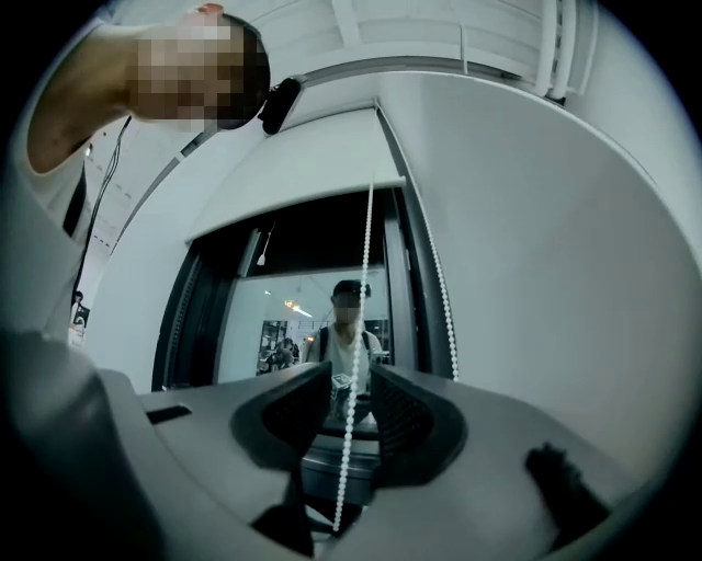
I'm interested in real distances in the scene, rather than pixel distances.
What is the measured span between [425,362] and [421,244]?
0.19m

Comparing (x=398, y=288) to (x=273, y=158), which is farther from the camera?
(x=273, y=158)

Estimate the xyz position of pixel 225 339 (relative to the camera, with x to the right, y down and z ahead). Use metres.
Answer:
(-0.502, 0.232, 0.542)

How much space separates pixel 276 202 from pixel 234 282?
44.3 cm

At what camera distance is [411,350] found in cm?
23.4

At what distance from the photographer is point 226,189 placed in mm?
537

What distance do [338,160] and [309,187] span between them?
13.9cm

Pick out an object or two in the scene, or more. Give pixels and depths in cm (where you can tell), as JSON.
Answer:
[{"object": "blind", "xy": [306, 175], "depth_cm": 40.7}, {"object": "window glass", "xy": [275, 319]}, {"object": "bead chain", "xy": [364, 274]}]

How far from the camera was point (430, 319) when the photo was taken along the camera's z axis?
0.21 m

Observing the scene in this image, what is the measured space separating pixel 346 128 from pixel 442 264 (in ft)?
2.37

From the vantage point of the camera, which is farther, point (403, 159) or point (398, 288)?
point (403, 159)

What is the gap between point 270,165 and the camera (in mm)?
519

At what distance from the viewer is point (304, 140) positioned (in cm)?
57.9

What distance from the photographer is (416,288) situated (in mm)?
269

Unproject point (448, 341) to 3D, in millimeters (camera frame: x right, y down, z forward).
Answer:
(127, 81, 195)

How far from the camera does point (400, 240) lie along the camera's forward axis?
322mm

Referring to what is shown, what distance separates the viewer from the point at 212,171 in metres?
0.52

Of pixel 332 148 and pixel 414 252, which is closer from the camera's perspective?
pixel 414 252
